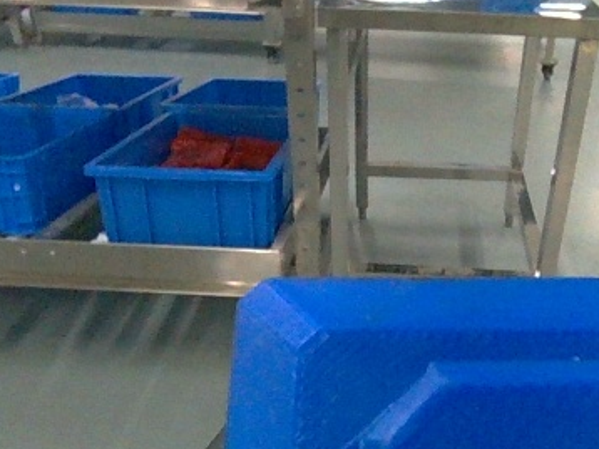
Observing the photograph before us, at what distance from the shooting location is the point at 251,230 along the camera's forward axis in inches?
52.73

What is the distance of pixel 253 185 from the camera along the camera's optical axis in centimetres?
129.9

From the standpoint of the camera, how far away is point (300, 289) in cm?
7.1

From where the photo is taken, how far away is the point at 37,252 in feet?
4.588

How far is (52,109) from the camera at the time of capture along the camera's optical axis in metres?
1.787

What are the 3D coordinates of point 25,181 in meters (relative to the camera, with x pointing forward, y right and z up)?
(1.410, -0.522, 0.082)

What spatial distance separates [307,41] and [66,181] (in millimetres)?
651

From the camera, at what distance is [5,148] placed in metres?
1.830

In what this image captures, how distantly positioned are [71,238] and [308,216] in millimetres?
485

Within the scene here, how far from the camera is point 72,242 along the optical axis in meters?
1.383

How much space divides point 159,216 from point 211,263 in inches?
5.26

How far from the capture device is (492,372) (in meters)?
0.061

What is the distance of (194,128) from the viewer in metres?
1.746

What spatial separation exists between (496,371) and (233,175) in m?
1.235

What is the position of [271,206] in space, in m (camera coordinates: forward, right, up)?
(1.350, -0.050, 0.033)

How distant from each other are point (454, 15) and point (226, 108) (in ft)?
2.308

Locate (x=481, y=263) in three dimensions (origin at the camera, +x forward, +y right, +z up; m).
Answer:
(1.908, 0.525, -0.115)
